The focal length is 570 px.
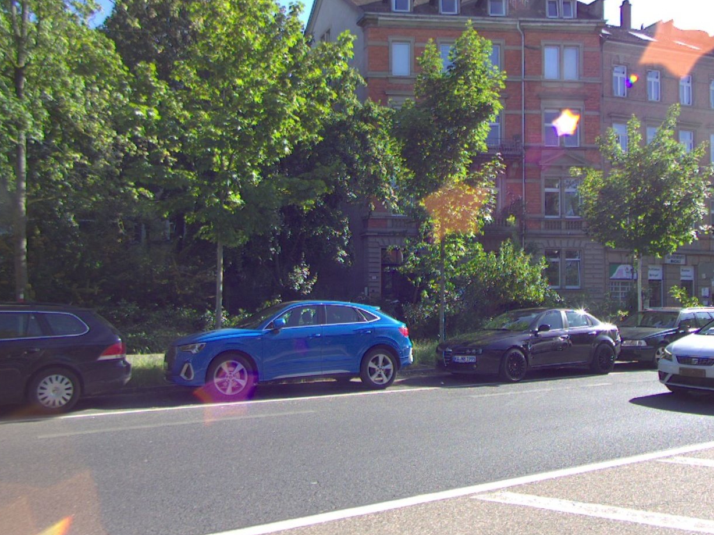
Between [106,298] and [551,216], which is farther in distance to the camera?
[551,216]

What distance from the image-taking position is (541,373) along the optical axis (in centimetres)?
1085

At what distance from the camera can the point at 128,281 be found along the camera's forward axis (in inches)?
661

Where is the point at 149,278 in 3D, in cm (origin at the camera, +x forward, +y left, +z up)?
(1705, 613, -31)

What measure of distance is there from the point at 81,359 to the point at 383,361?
16.3 ft

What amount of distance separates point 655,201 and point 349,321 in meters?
12.0

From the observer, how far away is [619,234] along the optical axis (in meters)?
17.5

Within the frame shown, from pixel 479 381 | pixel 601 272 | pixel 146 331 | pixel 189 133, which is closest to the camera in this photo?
pixel 479 381

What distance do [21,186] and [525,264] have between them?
15300 millimetres

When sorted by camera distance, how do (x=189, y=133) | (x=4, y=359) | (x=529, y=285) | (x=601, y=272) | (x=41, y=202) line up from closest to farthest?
(x=4, y=359) → (x=189, y=133) → (x=41, y=202) → (x=529, y=285) → (x=601, y=272)

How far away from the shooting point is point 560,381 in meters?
9.70

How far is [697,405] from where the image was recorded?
7.48 metres

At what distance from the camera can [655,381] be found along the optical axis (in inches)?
382

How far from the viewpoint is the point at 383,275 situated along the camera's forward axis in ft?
113

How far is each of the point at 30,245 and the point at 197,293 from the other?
5114 mm

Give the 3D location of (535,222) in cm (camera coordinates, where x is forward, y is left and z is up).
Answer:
(3159, -987, 240)

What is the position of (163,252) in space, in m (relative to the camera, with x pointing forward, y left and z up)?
(18.42, 6.16, 0.46)

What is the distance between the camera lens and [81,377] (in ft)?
26.8

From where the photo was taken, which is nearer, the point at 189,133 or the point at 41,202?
the point at 189,133

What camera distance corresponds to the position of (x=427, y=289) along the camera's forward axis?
18.4 meters

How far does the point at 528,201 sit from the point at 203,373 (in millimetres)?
26070

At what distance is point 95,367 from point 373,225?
23648 mm

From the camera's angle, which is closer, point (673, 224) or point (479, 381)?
point (479, 381)
